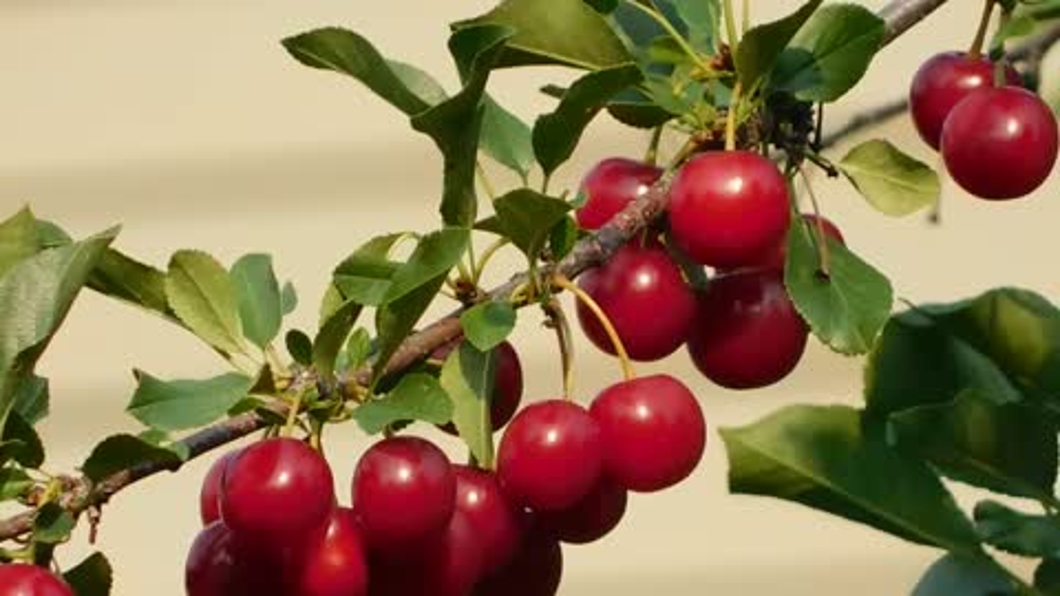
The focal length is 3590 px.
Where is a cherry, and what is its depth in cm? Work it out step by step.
Position in the image: (747, 332)
Edge pixels: (734, 387), (760, 272)
Apparent span = √((760 − 734)² + (387 − 272)²) = 118 px
True span ≈ 2.0 cm
Depth = focal length × true span ÷ apparent span = 3590 × 2.0 ÷ 118 = 60.8 cm
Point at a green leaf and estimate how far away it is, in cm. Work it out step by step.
Position in the image: (844, 475)
Edge pixels: (723, 429), (977, 537)
Apparent span = √((977 − 723)² + (537 − 429)²) = 276 px
True span ≈ 3.9 cm
Depth = focal length × true span ÷ apparent span = 3590 × 3.9 ÷ 276 = 50.7 cm
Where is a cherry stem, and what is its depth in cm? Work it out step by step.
Position in the image: (603, 323)
Edge pixels: (564, 277), (634, 376)
Apparent span = √((634 − 564)² + (376 − 277)²) = 121 px
True span ≈ 2.0 cm
Depth = focal length × true span ÷ apparent span = 3590 × 2.0 ÷ 121 = 59.3 cm
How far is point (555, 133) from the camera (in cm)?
57.9
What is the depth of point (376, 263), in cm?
57.0
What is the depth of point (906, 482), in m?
0.506
